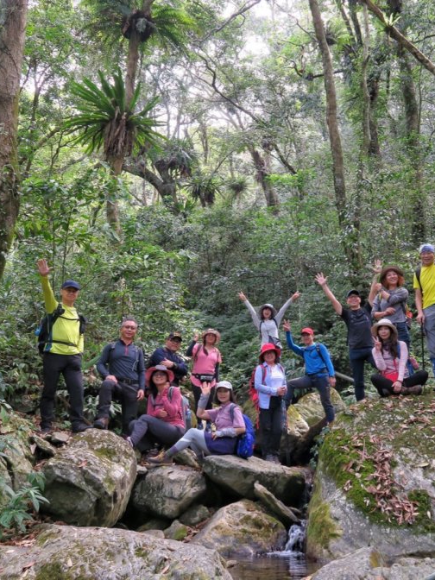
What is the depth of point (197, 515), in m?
5.678
